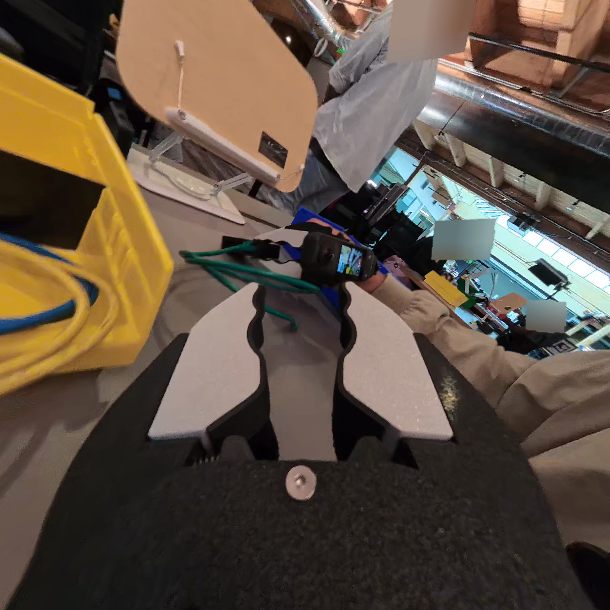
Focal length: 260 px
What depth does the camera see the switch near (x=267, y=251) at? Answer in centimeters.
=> 40.7 centimeters
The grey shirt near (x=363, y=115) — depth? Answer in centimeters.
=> 100.0 centimeters
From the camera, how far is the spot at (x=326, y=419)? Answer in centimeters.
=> 28.3 centimeters
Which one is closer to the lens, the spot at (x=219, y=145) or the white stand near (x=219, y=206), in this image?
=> the spot at (x=219, y=145)
